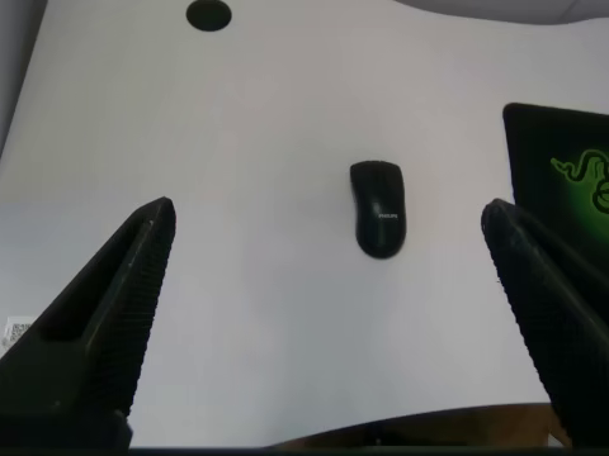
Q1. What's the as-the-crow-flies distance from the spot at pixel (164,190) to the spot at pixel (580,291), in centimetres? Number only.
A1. 41.4

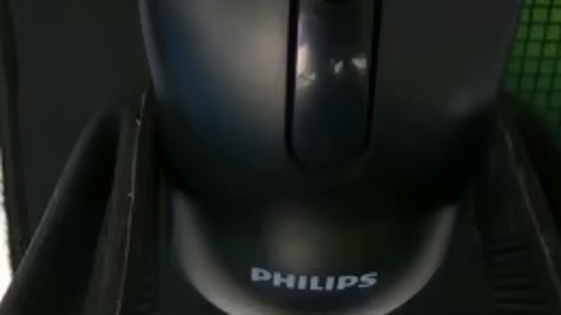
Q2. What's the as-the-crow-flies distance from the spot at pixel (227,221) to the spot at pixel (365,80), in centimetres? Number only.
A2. 3.2

